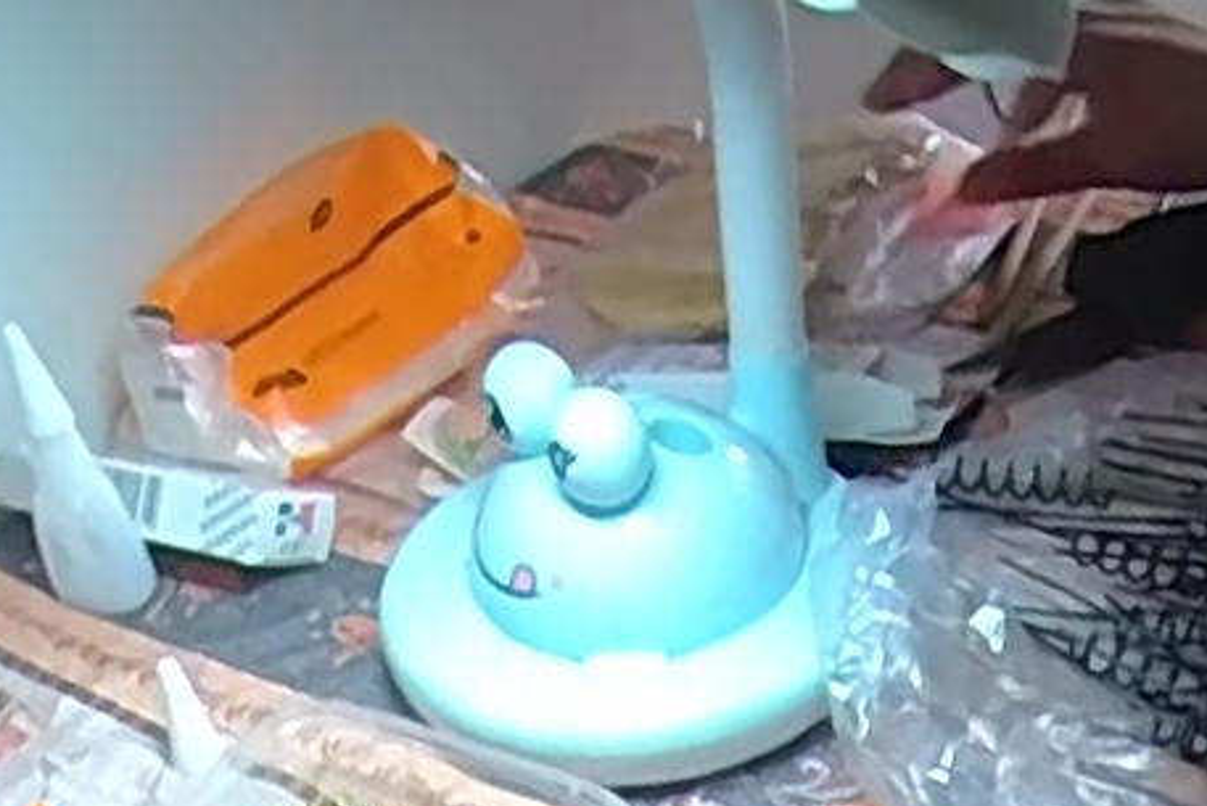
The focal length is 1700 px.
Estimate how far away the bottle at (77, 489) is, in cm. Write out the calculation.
Edge pixels: (2, 329), (141, 608)
Actual size: about 9.6 cm
Size in the image = sqrt((141 - 2)^2 + (608 - 329)^2) = 312 px
Depth = focal length * actual size / size in the image = 1700 * 9.6 / 312 = 52.3 cm
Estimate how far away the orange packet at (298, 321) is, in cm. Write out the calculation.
Edge pixels: (144, 443), (488, 179)
Actual size: about 15.9 cm
Size in the image = sqrt((488 - 144)^2 + (443 - 179)^2) = 434 px
Depth = focal length * actual size / size in the image = 1700 * 15.9 / 434 = 62.3 cm
